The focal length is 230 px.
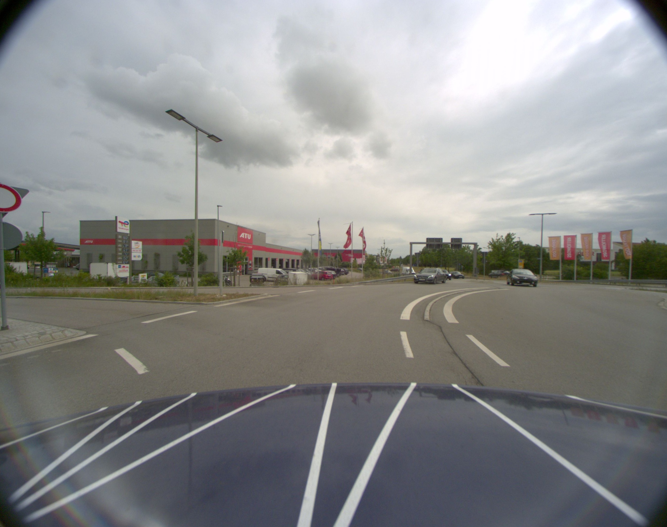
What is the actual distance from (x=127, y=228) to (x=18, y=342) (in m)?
21.8

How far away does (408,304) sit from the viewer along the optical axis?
394 inches

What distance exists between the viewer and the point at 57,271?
68.3 feet

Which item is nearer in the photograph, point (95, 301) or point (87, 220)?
point (95, 301)

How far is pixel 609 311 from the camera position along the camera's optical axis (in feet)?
28.6

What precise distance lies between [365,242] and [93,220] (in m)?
45.4

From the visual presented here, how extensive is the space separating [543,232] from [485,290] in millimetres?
17906

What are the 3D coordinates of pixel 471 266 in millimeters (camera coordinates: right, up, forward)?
(40027, -55, 68709)

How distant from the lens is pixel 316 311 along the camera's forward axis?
8306mm

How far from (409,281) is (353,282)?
6.39 m

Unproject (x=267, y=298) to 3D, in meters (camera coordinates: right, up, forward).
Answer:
(-3.38, -1.62, 11.71)

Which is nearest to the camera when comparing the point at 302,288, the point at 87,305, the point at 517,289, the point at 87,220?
the point at 87,305

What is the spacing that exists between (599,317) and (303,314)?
9653 millimetres

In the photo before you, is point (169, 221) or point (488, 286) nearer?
point (488, 286)

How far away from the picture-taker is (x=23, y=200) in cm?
507

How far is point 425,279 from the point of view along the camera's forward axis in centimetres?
2080

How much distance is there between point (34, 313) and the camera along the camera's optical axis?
8648mm

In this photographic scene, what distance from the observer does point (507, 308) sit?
9.18 metres

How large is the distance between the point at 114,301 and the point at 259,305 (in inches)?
301

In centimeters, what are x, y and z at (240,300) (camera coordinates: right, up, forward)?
(-429, -156, 1070)

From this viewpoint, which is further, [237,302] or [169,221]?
[169,221]

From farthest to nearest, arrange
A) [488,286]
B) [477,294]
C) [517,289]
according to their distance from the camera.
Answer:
1. [488,286]
2. [517,289]
3. [477,294]

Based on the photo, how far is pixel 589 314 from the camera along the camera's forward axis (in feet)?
26.4
